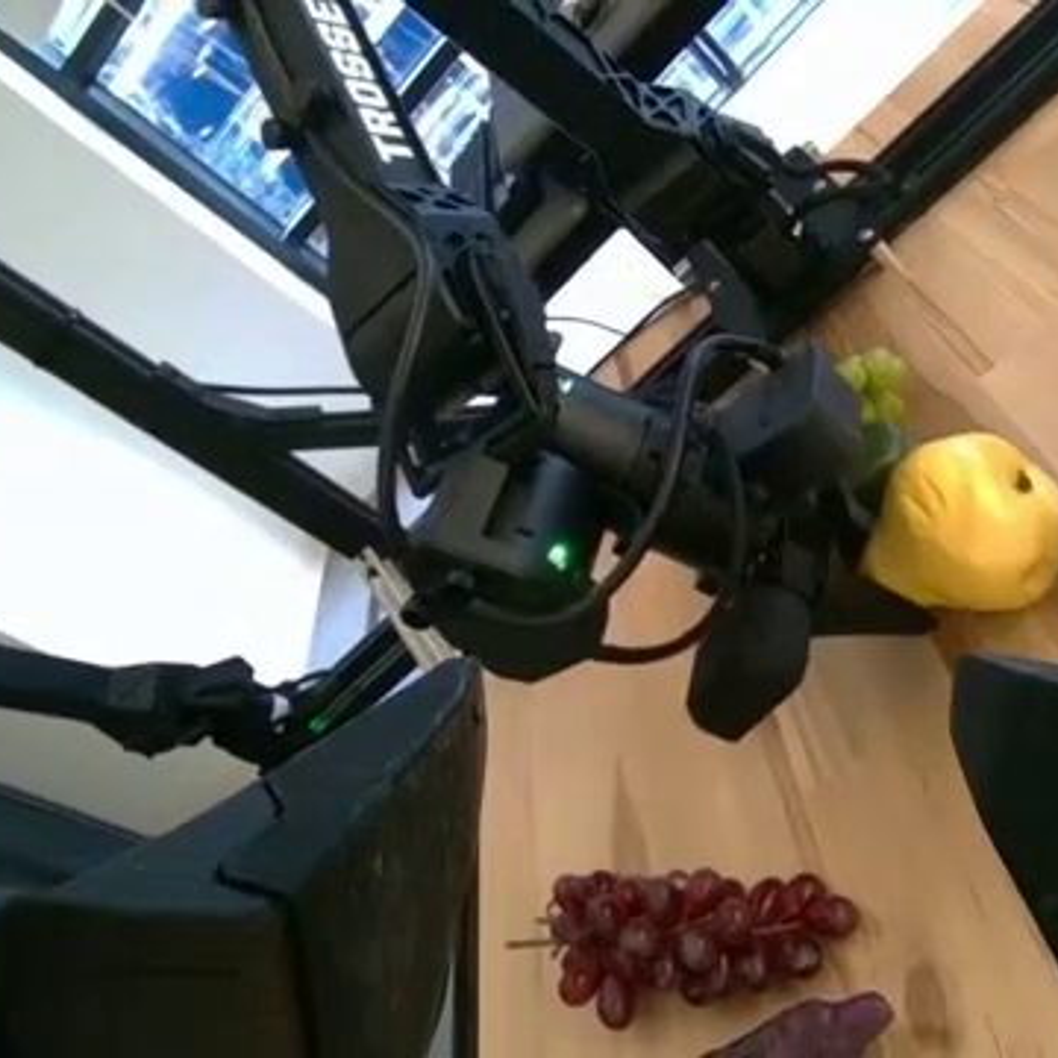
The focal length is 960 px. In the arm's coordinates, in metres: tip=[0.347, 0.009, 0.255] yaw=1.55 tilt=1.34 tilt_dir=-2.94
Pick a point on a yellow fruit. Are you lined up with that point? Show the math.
Yellow fruit: at (974, 530)
Where the gripper would land if lowered straight down: right of the picture
Gap right in the picture ≈ -0.017 m
Gap up in the picture ≈ 0.217 m
Picture right, in the arm's axes = (cos(yaw), sin(yaw)) = (cos(1.55), sin(1.55)) = (0.021, 1.000)
Picture up, in the arm's axes = (-sin(yaw), cos(yaw)) = (-1.000, 0.021)
Move = gap right * picture right + gap up * picture up = -0.017 * (0.021, 1.000) + 0.217 * (-1.000, 0.021) = (-0.217, -0.012) m
New position = tip + move = (0.347, 0.009) + (-0.217, -0.012) = (0.130, -0.003) m
Length of the move = sqrt((-0.217)^2 + (-0.012)^2) = 0.217 m
Lined up (within 0.02 m)? 0.217 >= 0.02, so no
